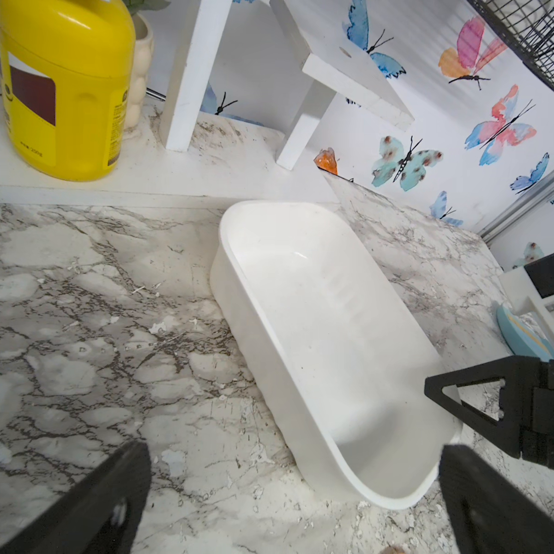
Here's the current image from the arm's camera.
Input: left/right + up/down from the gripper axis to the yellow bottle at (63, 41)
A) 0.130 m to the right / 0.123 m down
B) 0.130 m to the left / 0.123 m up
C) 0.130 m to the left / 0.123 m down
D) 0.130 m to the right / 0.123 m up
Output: B
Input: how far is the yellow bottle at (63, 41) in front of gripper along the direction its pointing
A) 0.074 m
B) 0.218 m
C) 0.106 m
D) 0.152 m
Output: D
